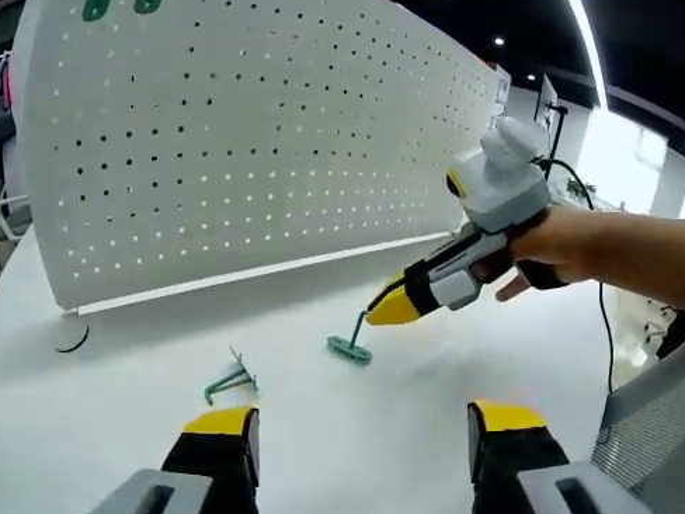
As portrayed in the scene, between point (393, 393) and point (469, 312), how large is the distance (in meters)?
0.184

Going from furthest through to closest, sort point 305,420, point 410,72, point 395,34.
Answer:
point 410,72
point 395,34
point 305,420

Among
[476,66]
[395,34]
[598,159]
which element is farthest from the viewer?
[598,159]

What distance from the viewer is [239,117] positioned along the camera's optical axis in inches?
10.13

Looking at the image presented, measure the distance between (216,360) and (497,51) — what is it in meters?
5.252

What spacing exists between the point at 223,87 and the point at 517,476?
0.322m

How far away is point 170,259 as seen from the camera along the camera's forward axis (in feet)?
0.922

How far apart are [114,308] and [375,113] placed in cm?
39.0

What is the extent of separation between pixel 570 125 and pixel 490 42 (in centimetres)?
228.0

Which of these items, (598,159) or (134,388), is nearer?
(134,388)

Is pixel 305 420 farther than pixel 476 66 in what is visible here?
No

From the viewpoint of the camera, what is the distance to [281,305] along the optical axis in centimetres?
31.9

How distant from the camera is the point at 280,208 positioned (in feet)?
1.115

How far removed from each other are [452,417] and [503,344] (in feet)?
0.471

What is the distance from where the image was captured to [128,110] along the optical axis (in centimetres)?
18.6

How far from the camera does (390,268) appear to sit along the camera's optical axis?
1.427 ft

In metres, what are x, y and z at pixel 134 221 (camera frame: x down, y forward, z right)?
(-0.037, 0.238, -0.205)

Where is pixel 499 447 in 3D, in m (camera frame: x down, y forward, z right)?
(0.055, 0.065, 0.045)

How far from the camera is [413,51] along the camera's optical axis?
1.075 feet

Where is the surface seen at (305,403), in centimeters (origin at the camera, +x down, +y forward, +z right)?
(11.5, 21.3, -3.1)

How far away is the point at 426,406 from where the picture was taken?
0.224 meters

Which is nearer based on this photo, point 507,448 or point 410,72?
point 507,448

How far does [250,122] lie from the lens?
26.8cm
